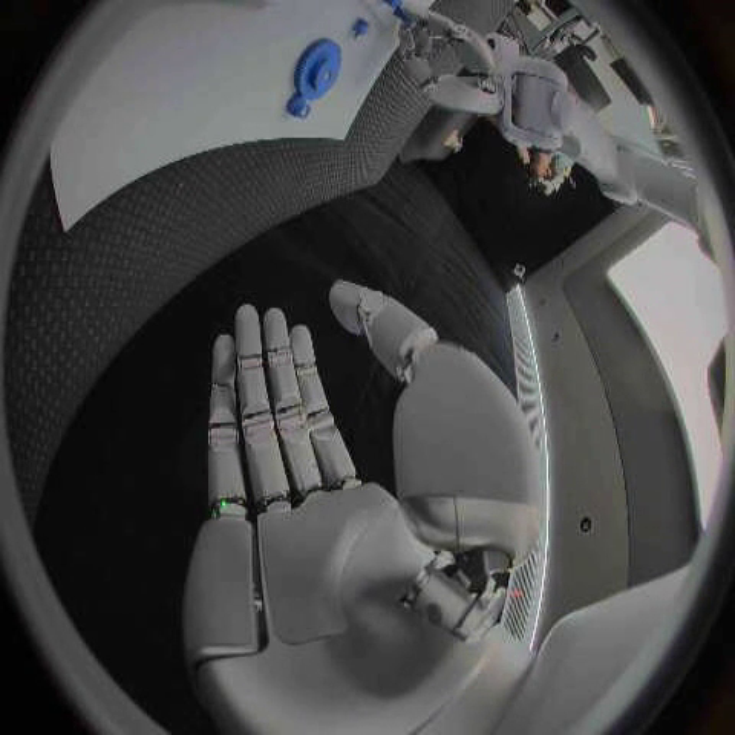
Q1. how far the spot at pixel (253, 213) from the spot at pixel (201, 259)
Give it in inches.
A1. 4

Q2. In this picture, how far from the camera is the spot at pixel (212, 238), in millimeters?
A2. 204

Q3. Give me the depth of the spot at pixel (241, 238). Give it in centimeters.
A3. 26

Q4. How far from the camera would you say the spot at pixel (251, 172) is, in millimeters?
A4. 189

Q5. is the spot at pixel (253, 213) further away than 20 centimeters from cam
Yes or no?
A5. Yes

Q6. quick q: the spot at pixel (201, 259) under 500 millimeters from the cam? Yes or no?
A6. Yes

